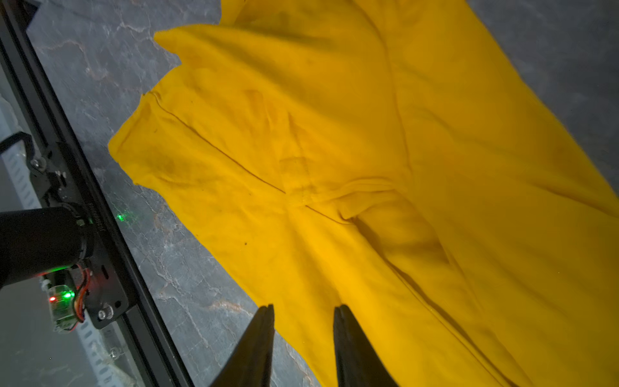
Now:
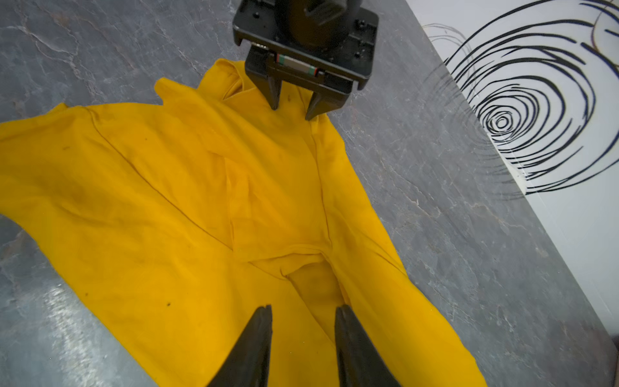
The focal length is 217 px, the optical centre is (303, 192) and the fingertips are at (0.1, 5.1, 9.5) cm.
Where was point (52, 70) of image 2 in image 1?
[144, 51]
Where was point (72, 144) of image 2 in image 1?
[157, 126]
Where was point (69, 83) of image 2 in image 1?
[154, 57]
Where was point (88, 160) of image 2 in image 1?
[169, 135]
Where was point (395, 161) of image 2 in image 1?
out of view
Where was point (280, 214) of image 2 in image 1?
[334, 144]
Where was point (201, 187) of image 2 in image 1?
[245, 133]
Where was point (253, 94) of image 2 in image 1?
out of view
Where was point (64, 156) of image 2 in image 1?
[157, 137]
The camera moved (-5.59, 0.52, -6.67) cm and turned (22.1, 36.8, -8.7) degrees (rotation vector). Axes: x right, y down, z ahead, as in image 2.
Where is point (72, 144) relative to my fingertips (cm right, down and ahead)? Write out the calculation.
Match in image 1: (157, 126)
Lens distortion: small
Corrected for the turn = (157, 126) rotated by (-22.1, -36.8, 8.7) degrees = (-210, 125)
Shift in x = -210 - 72 = -282 px
Pixels from centre = -210 - 303 = -513 px
Depth = (focal length * move right - pixels from centre * move ahead) / shift = (217 * (-5.59) - (-513) * (-6.67)) / (-282) = (-1213.03 - 3421.71) / (-282) = -4634.74 / (-282) = 16.4 cm
Right of the camera ≈ -17.5 cm
Down from the camera ≈ -3.4 cm
Offset = (right, down, depth) - fingertips = (-17.5, -3.4, 16.4) - (0.1, 5.1, 9.5) = (-17.6, -8.5, 6.9) cm
If I closed now, would that point be between the fingertips? no
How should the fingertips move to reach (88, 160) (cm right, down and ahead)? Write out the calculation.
Match in image 1: (169, 135)
Lens distortion: small
Corrected for the turn = (169, 135) rotated by (-22.1, -36.8, 8.7) degrees = (-177, 150)
Shift in x = -177 - 88 = -265 px
Pixels from centre = -177 - 303 = -480 px
Depth = (focal length * move right - pixels from centre * move ahead) / shift = (217 * (-5.59) - (-480) * (-6.67)) / (-265) = (-1213.03 - 3201.6) / (-265) = -4414.63 / (-265) = 16.7 cm
Right of the camera ≈ -16.6 cm
Down from the camera ≈ -2.3 cm
Offset = (right, down, depth) - fingertips = (-16.6, -2.3, 16.7) - (0.1, 5.1, 9.5) = (-16.7, -7.4, 7.2) cm
If I closed now, would that point be between the fingertips? no
